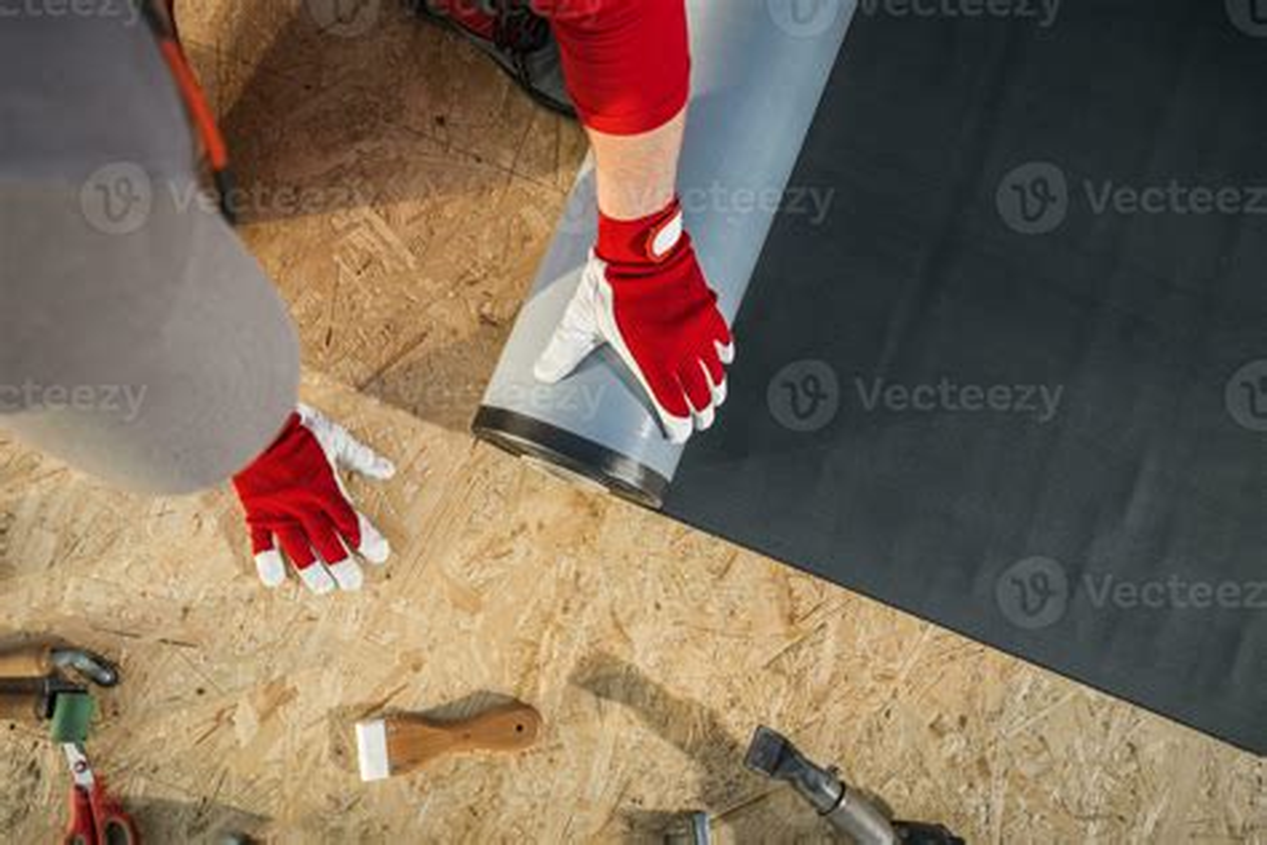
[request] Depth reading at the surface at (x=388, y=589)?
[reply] 5.1 ft
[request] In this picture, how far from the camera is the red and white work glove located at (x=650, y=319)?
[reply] 4.6 ft
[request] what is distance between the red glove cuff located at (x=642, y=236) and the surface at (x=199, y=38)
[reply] 1.9 ft
